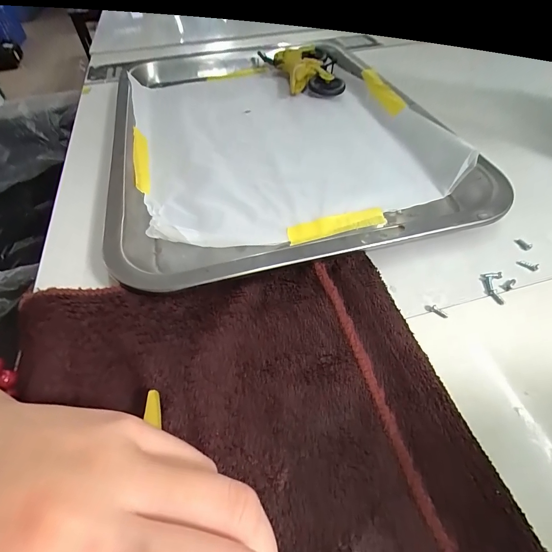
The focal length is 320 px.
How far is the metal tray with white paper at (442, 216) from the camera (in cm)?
29.3
